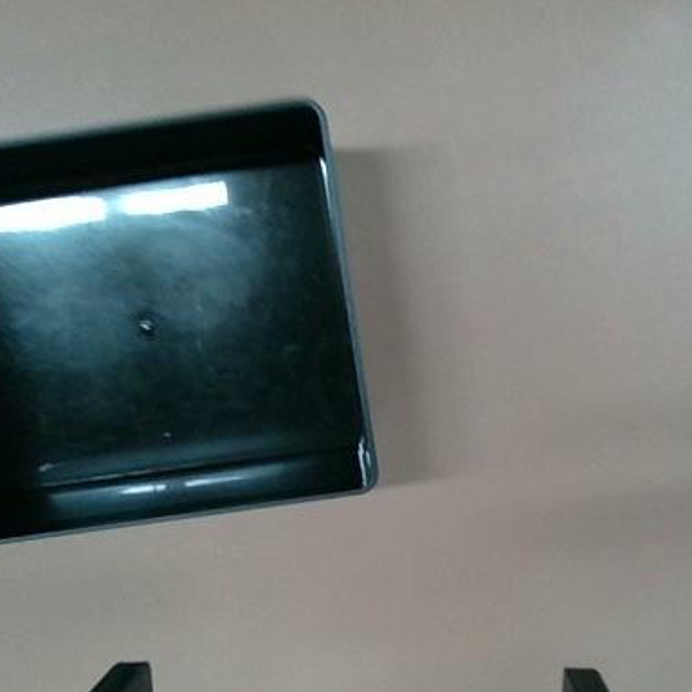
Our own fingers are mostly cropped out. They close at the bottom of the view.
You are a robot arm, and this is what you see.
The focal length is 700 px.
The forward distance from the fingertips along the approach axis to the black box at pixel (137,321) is 14.7 inches.
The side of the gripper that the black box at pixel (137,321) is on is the left.
